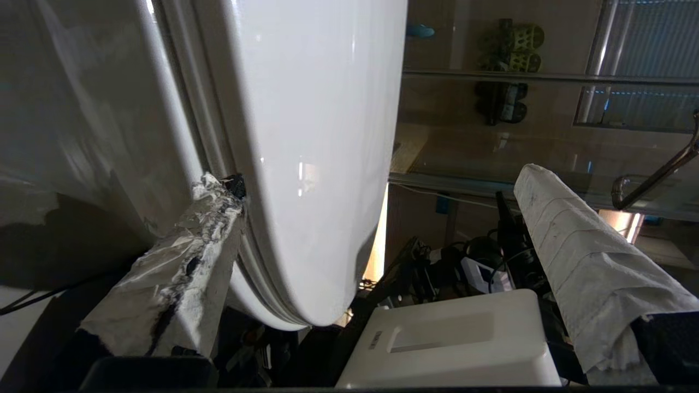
Looking at this photo, would you say the spot at (x=535, y=26) is nearer to the camera than the spot at (x=365, y=327)?
a. No b. Yes

a.

Estimate the true distance between the spot at (x=535, y=26) and the spot at (x=426, y=213).
a. 45.0 centimeters b. 77.4 centimeters

b.

What is the distance between the camera and the spot at (x=426, y=213)?
a. 132.3 centimeters b. 70.9 centimeters

a.

Roughly how much farther back than the spot at (x=153, y=41) is the spot at (x=254, y=250)?
a. 4.9 centimeters b. 3.0 centimeters c. 8.0 centimeters d. 1.8 centimeters

c.

Report the depth value at the spot at (x=48, y=232).
a. 48.9 centimeters b. 80.4 centimeters c. 132.4 centimeters

a.

How far does the spot at (x=3, y=353) lie from the point of view of this shot?
a. 91.7 centimeters b. 179.9 centimeters c. 46.7 centimeters

c.

